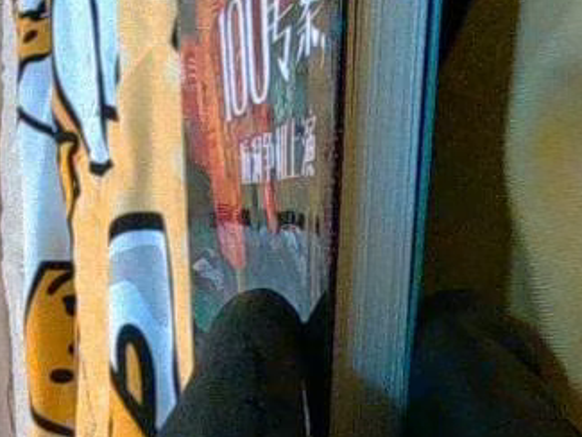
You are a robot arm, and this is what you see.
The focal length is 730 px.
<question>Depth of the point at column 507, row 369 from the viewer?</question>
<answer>about 7.6 centimeters</answer>
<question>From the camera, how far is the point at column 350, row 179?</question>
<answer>about 8.1 centimeters</answer>
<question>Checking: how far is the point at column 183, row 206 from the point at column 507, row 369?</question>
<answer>about 15.7 centimeters</answer>
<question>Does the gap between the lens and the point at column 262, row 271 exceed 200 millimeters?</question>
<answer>no</answer>
